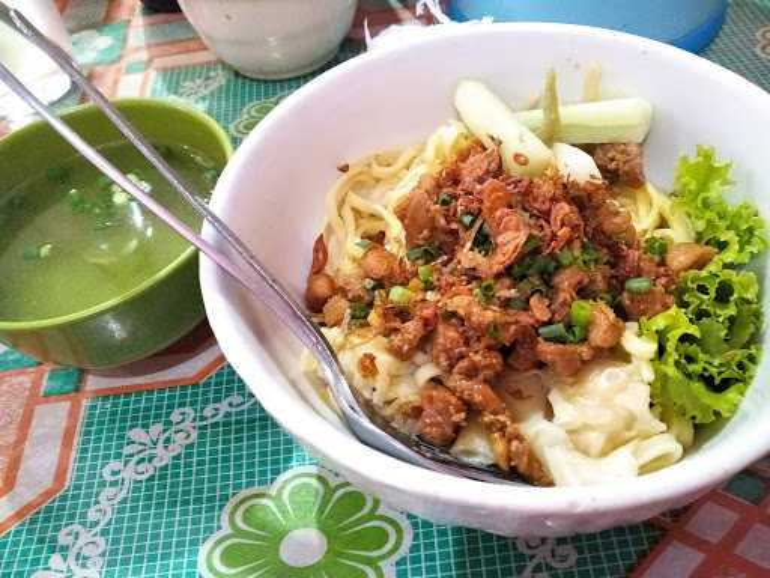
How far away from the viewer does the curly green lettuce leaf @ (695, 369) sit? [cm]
approx. 33.4 cm

